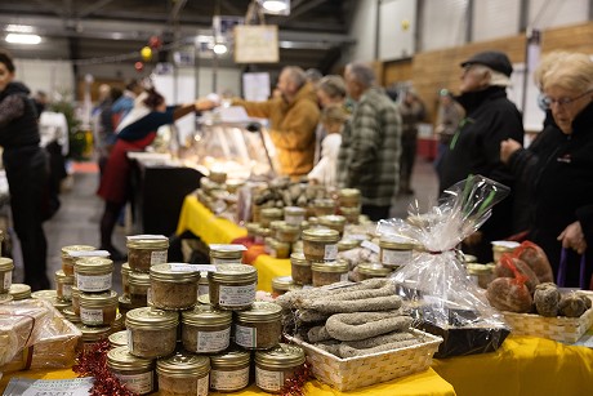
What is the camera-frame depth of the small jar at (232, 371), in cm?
156.8
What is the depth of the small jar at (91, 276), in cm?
180.3
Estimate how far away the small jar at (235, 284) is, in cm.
163.7
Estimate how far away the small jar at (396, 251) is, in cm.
233.4
